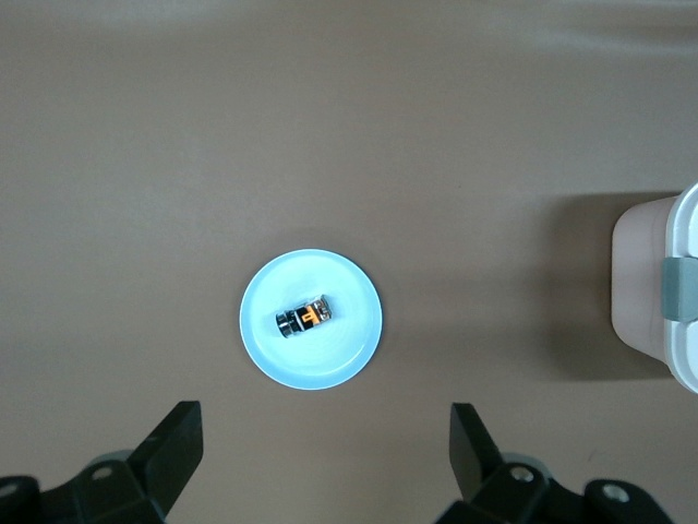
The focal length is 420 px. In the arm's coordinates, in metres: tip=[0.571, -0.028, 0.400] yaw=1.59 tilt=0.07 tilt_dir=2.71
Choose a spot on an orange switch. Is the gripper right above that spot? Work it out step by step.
Orange switch: pixel (304, 317)
Spot straight below the gripper: (336, 306)
Error right in the image ≈ -0.040 m
Error up in the image ≈ -0.009 m
Image right, in the arm's axes = (cos(yaw), sin(yaw)) = (cos(1.59), sin(1.59)) = (-0.019, 1.000)
Image up, in the arm's axes = (-sin(yaw), cos(yaw)) = (-1.000, -0.019)
Move = error right × image right + error up × image up = -0.040 × (-0.019, 1.000) + (-0.009) × (-1.000, -0.019) = (0.010, -0.040) m
Goal = tip + move = (0.571, -0.028) + (0.010, -0.040) = (0.581, -0.068) m
Distance to move = √(0.010² + (-0.040)²) = 0.041 m
Lined up (within 0.02 m)? 0.041 ≥ 0.02, so no
